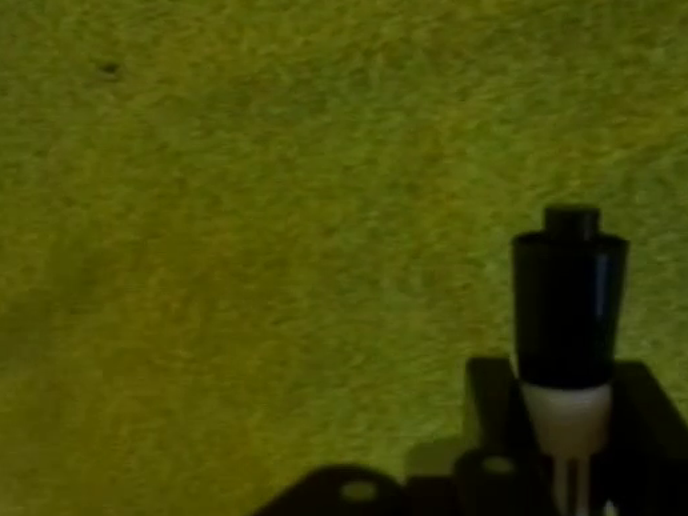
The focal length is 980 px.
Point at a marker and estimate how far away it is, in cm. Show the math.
Location: (567, 258)
Endpoints: (517, 364), (611, 374)
Size in pixels = √((611 − 517)² + (374 − 364)²) = 95 px
Real size ≈ 1.5 cm
Distance = focal length × real size / size in pixels = 980 × 1.5 / 95 = 15.5 cm
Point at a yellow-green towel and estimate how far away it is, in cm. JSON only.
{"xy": [87, 98], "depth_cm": 21.1}
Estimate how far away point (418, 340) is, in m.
0.213
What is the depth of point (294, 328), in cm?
21.9
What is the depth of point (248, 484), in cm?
23.7
